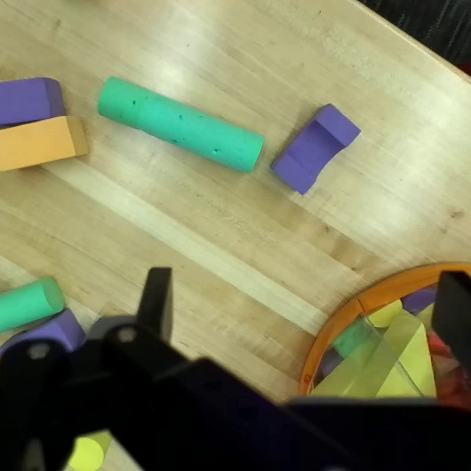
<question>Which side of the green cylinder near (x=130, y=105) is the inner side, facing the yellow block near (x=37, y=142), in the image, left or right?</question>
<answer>left</answer>
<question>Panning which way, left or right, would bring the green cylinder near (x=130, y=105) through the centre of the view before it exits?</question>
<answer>left</answer>
